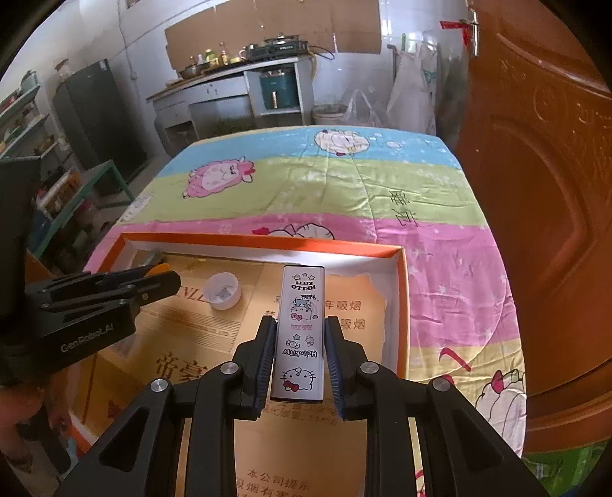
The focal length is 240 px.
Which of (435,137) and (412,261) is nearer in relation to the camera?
(412,261)

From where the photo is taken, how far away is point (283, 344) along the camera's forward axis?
4.39 inches

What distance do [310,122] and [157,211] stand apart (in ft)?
4.75

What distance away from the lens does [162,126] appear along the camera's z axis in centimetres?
144.3

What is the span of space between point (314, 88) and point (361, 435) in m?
1.93

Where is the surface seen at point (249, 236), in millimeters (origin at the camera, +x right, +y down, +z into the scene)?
(-41, -20, 184)

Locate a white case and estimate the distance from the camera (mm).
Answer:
(300, 332), 115 mm

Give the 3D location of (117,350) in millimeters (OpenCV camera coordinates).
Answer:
(-170, 81, 156)

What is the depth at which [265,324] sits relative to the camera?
111mm

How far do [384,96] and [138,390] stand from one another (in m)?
1.92

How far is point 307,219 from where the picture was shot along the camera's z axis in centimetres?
23.5

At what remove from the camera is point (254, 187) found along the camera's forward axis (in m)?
0.28

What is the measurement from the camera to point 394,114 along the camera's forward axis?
3.306ft

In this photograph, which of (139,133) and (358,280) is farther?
(139,133)

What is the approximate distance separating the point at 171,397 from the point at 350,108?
3.798 ft

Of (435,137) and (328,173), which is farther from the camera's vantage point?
(435,137)

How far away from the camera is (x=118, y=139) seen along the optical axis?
1.67m

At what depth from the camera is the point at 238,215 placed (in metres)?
0.25
